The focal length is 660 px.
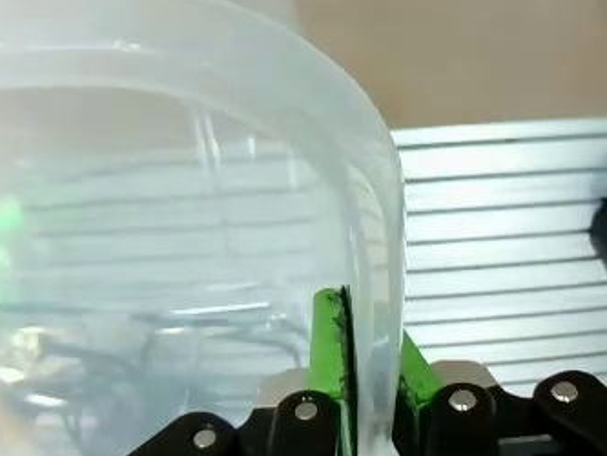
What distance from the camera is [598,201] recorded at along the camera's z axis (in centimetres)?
51.4

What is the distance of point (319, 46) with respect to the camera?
31.6 cm

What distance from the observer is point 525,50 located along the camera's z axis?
1.008ft

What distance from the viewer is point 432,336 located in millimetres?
609

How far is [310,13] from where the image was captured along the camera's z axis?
306 mm

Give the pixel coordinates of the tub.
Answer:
[37, 95]

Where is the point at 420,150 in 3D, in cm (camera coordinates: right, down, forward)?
(9.0, -5.9, 50.3)

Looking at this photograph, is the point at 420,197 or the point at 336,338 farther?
the point at 420,197

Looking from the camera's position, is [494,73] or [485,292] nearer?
[494,73]

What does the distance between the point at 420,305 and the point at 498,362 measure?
10.9cm

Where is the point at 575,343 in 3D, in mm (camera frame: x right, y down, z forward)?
(262, 116, 602)

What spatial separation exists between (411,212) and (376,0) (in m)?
0.258

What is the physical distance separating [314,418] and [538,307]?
0.520 metres

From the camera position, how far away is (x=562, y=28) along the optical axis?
29.9cm

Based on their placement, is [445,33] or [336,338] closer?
[336,338]

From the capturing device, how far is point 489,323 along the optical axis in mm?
593

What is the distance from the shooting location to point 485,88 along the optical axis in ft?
1.053

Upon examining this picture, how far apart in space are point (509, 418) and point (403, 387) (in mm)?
23
